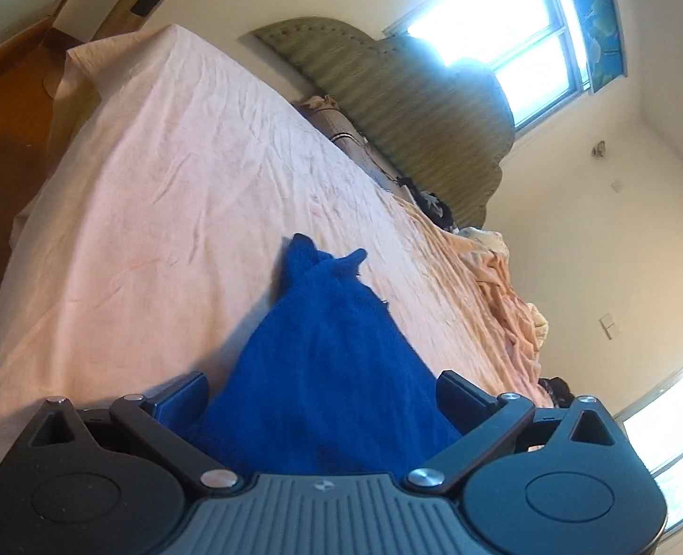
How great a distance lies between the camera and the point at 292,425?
0.146 m

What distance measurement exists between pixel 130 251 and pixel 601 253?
9.229ft

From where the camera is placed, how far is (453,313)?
27.30 inches

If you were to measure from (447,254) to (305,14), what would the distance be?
3.489ft

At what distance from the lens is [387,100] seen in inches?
59.01

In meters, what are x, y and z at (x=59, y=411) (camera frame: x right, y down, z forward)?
(-0.075, 0.036, 0.067)

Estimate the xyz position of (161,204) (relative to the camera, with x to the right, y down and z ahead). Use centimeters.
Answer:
(-9.8, -4.1, 17.3)

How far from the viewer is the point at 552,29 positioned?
4.448 ft

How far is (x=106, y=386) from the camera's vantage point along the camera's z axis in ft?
0.320

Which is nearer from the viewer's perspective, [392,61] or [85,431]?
[85,431]

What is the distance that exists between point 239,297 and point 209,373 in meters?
0.056

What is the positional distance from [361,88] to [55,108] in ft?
4.199

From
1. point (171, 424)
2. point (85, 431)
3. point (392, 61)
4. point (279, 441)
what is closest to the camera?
point (85, 431)

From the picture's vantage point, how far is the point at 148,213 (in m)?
0.160

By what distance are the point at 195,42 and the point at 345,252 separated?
38.0 cm

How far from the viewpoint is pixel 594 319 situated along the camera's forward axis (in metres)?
2.012

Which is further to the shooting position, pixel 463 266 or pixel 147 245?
pixel 463 266

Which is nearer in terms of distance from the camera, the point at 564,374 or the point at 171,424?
the point at 171,424

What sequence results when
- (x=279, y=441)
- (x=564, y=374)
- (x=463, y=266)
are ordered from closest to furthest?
(x=279, y=441)
(x=463, y=266)
(x=564, y=374)

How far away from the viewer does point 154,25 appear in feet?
3.043

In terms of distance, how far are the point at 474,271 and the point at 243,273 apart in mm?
1029

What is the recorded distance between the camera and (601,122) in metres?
2.000

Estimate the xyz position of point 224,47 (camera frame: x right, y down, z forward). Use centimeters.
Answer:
(-43.8, -90.3, 111.4)
